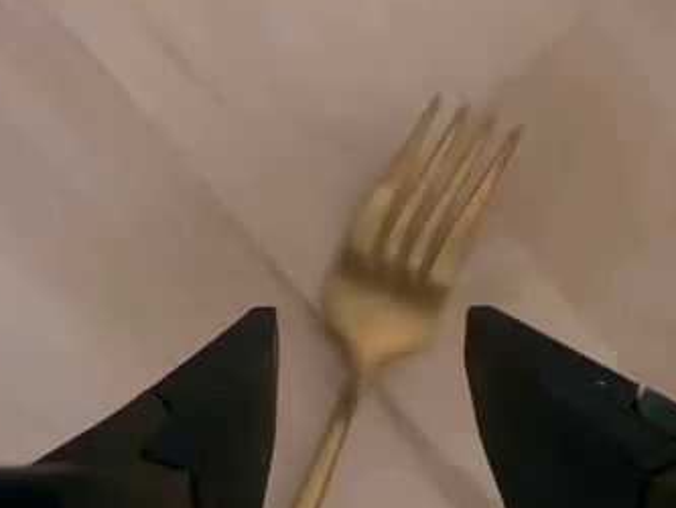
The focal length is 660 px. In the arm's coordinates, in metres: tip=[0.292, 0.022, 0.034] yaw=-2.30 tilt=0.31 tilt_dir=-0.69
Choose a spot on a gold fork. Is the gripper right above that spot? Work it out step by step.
Gold fork: pixel (400, 269)
Where the gripper would land: (367, 287)
Offset right in the picture ≈ 0.007 m
Offset up in the picture ≈ 0.004 m
Picture right, in the arm's axes = (cos(yaw), sin(yaw)) = (cos(-2.30), sin(-2.30)) = (-0.666, -0.746)
Picture up, in the arm's axes = (-sin(yaw), cos(yaw)) = (0.746, -0.666)
Move = offset right × picture right + offset up × picture up = 0.007 × (-0.666, -0.746) + 0.004 × (0.746, -0.666) = (-0.002, -0.008) m
Target = tip + move = (0.292, 0.022) + (-0.002, -0.008) = (0.290, 0.014) m
Distance to move = √((-0.002)² + (-0.008)²) = 0.008 m
Lined up (within 0.02 m)? 0.008 < 0.02, so yes
